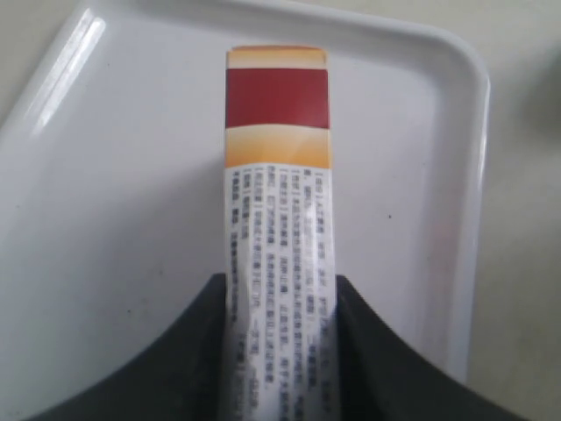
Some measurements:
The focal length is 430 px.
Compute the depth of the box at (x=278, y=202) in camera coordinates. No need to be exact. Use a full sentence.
Relative to the camera, the box at (x=278, y=202) sits at a depth of 98mm.

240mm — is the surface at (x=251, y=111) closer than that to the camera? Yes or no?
Yes

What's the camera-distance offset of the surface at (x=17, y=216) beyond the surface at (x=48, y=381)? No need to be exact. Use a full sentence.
Subtracting the depth of the surface at (x=48, y=381) from that of the surface at (x=17, y=216) gives 24mm.

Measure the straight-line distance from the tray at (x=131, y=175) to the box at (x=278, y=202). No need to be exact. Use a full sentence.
In the real scene, the tray at (x=131, y=175) and the box at (x=278, y=202) are separated by 107mm, point to point.

